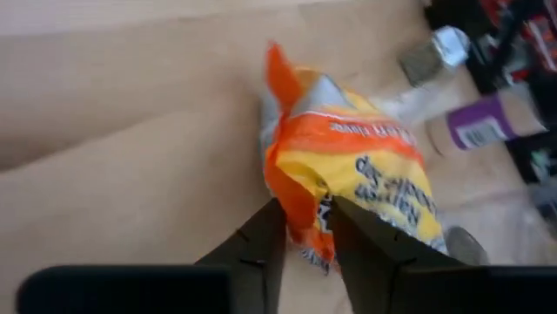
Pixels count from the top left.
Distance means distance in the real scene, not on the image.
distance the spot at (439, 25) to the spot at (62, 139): 18.6 inches
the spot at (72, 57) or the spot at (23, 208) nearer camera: the spot at (23, 208)
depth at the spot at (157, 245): 4.5 inches
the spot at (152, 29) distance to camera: 5.6 inches
